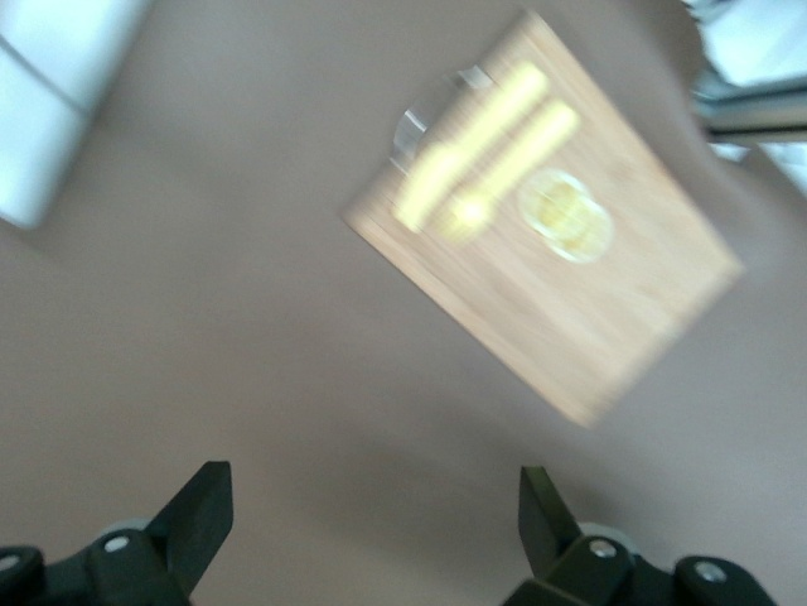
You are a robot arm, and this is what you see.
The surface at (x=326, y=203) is 0 cm above the table.
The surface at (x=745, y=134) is 5 cm above the table.
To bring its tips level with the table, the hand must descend 31 cm.
